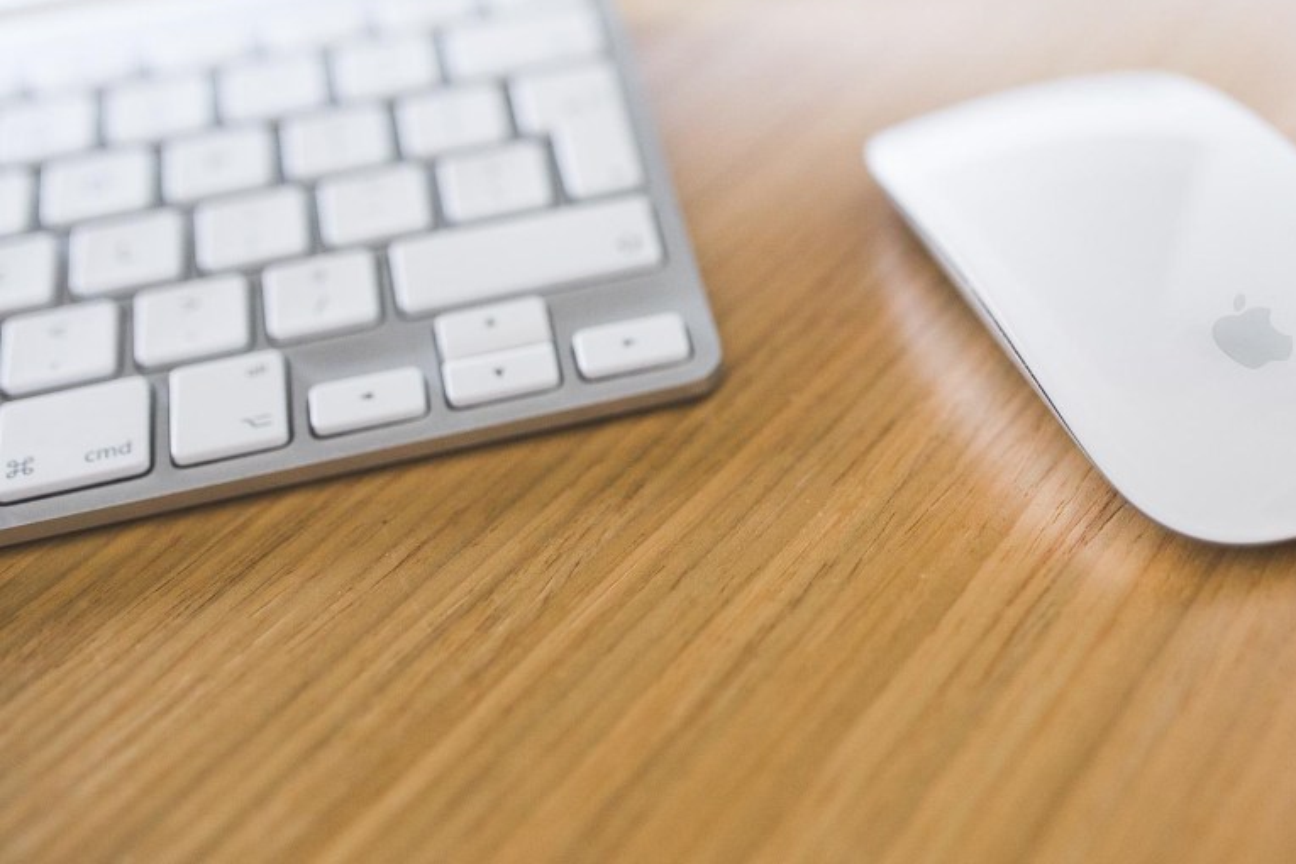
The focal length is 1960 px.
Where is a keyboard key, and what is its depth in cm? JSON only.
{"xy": [524, 254], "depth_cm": 28.9}
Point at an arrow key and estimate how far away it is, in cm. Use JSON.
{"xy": [366, 402], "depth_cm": 27.2}
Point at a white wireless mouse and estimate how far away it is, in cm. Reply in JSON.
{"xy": [1186, 302], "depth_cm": 27.0}
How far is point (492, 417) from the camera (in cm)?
27.3
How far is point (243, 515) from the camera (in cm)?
26.9
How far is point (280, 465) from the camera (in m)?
0.269
